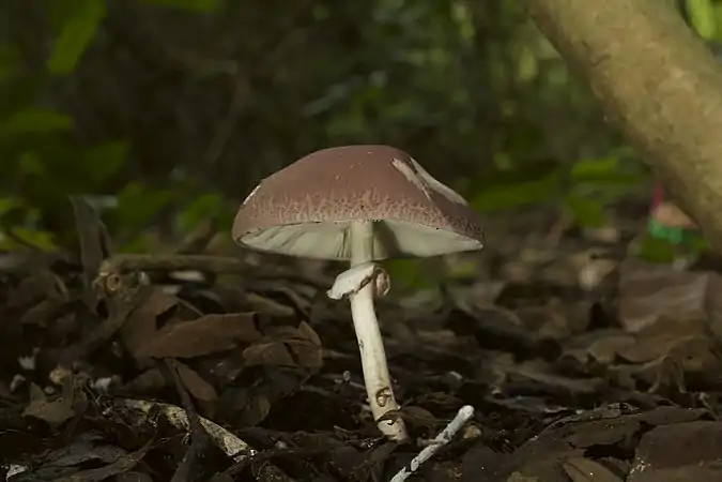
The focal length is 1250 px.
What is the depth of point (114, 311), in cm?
53.1
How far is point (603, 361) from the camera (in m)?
0.562
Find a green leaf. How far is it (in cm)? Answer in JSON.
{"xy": [518, 193], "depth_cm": 70.7}
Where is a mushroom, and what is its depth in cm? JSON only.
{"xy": [359, 234], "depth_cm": 49.5}
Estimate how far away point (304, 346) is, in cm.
51.4
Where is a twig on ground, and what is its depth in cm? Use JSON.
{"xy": [172, 264], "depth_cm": 60.1}
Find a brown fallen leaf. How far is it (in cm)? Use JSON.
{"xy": [201, 336], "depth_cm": 51.3}
